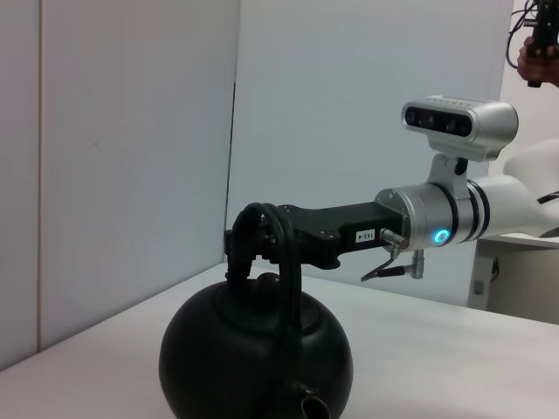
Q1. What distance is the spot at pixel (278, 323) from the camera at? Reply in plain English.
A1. In this image, the depth of the spot at pixel (278, 323) is roughly 34.8 cm.

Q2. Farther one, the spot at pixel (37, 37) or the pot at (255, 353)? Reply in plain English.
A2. Of the pair the spot at pixel (37, 37) and the pot at (255, 353), the one farther out is the spot at pixel (37, 37).

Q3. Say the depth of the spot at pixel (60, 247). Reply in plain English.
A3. The distance from the camera to the spot at pixel (60, 247) is 55.7 cm.

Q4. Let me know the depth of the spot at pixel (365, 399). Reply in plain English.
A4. The depth of the spot at pixel (365, 399) is 49.9 cm.

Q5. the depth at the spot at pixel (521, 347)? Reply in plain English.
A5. The estimated depth of the spot at pixel (521, 347) from the camera is 64.5 cm.

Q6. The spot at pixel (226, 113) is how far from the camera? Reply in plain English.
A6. The spot at pixel (226, 113) lies at roughly 86.1 cm from the camera.

